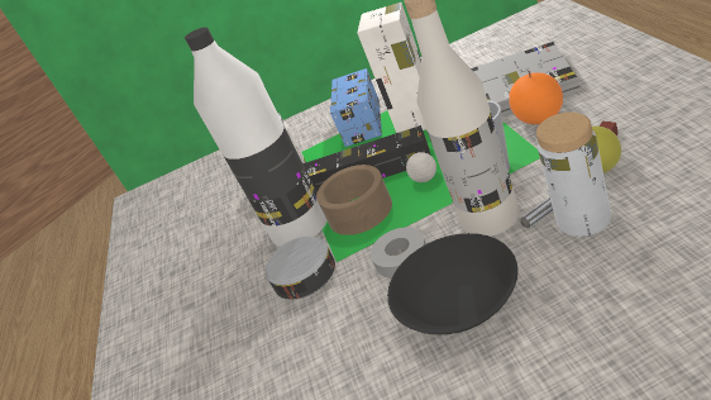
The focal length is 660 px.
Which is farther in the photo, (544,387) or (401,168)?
(401,168)

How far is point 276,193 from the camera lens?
881 millimetres

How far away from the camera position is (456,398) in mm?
641

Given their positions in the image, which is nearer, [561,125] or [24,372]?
[561,125]

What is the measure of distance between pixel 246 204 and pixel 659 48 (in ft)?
2.28

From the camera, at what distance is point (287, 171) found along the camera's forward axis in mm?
876

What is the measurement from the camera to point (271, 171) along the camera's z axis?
863 millimetres

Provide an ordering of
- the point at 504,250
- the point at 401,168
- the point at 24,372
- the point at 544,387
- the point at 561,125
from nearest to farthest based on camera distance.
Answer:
the point at 544,387
the point at 561,125
the point at 504,250
the point at 401,168
the point at 24,372

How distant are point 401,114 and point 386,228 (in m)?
0.23

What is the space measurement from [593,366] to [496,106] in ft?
1.21

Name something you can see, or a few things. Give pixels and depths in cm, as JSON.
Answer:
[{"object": "screwdriver", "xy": [537, 213], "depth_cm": 78.0}, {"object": "bottle", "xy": [461, 127], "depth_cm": 71.1}, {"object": "box", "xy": [394, 62], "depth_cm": 98.2}, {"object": "jar", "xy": [573, 174], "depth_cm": 68.3}]

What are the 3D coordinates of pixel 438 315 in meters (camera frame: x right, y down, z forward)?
(0.091, 0.126, 0.726)

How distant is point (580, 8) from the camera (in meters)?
1.20

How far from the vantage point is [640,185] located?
770 mm

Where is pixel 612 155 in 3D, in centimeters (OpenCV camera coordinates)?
(31.2, -5.4, 77.9)

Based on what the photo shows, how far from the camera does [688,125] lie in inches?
32.35

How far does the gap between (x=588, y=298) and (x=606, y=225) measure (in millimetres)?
103

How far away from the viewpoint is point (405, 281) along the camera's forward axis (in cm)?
76.5
